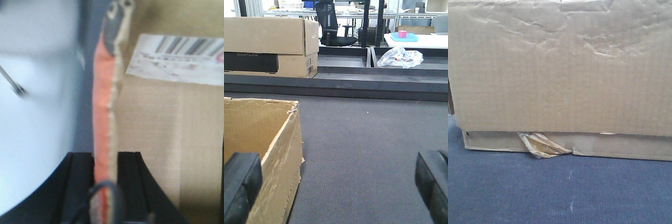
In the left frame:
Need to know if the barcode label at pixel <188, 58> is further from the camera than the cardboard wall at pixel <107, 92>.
Yes
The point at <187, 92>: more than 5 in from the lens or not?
Yes
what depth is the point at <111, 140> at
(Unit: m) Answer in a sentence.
From the lens, the point at <111, 140> is about 0.09 m away.
